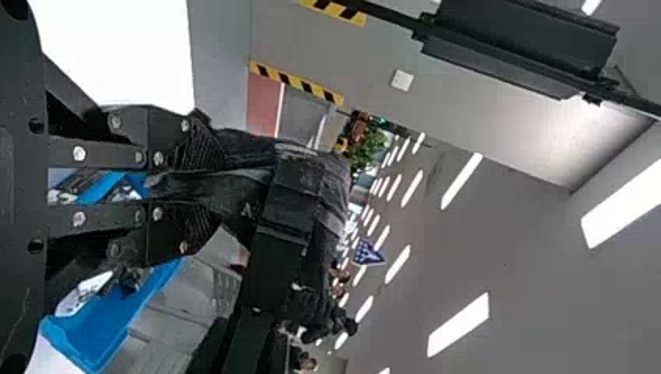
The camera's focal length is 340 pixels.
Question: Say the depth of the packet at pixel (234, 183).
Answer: Approx. 178 mm.

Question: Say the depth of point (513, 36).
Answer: Approx. 1441 mm.

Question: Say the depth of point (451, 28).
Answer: Approx. 1465 mm.

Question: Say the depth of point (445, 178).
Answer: Approx. 5365 mm.

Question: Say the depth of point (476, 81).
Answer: Approx. 2214 mm.

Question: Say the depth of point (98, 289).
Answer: Approx. 518 mm.

